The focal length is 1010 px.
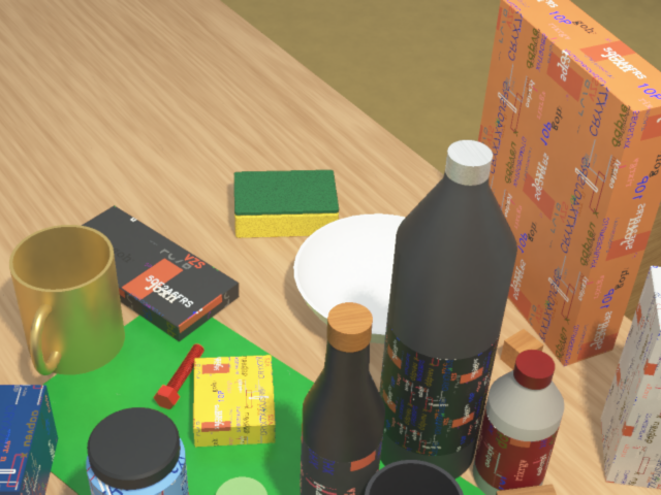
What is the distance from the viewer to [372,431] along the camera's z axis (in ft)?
2.335

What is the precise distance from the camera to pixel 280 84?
1318mm

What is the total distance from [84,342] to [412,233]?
0.352 meters

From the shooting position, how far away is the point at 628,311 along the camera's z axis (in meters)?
1.677

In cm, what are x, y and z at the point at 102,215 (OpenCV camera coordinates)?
(-24.0, -3.4, 106.7)

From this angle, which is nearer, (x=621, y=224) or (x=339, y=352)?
(x=339, y=352)

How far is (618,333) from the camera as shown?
0.960m

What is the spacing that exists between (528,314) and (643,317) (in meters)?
0.211

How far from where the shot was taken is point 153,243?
40.74 inches

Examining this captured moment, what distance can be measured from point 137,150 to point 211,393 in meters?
0.417

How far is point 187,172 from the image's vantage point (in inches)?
45.92

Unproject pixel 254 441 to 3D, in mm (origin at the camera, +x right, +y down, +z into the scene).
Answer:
(-65, 168, 871)

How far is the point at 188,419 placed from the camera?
0.892 m

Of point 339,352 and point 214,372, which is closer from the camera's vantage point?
point 339,352

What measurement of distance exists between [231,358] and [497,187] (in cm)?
30.9

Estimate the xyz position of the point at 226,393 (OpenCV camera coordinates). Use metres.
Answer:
(-0.090, 0.127, 0.882)

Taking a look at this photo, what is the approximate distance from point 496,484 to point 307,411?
202 mm

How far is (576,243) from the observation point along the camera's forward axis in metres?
0.886

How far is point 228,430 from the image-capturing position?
858 millimetres

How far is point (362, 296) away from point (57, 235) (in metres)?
0.301
